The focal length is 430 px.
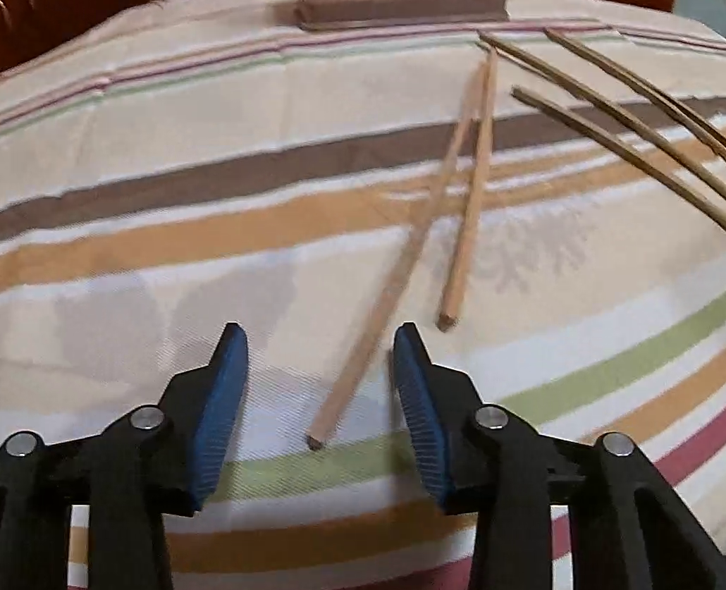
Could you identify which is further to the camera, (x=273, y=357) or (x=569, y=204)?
(x=569, y=204)

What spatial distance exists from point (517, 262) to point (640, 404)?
0.072 m

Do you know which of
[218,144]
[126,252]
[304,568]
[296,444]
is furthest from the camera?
[218,144]

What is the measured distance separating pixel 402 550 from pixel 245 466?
50mm

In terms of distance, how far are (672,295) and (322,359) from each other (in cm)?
14.2

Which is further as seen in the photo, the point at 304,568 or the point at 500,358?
the point at 500,358

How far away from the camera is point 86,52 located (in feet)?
0.956

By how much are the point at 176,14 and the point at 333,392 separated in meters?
0.443

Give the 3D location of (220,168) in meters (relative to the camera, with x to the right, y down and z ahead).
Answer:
(-0.066, -0.058, 0.188)

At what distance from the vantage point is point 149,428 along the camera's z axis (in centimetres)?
7.5

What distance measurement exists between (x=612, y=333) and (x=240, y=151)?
180 millimetres

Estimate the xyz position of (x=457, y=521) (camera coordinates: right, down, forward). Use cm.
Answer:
(2.7, 6.3, 10.7)

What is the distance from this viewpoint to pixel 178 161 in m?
0.191

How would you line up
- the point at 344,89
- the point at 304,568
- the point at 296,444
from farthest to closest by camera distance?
the point at 344,89, the point at 296,444, the point at 304,568

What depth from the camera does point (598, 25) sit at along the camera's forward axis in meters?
0.314

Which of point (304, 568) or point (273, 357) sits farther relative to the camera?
point (273, 357)

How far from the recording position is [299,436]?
12.1cm

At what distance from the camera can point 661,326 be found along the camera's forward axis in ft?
0.458

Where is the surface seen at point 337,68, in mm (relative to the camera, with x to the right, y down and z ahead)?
(-14, -140, 243)

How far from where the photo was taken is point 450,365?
0.135 m

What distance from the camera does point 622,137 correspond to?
20.9cm

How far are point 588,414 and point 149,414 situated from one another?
0.124 m

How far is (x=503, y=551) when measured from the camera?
0.055 meters
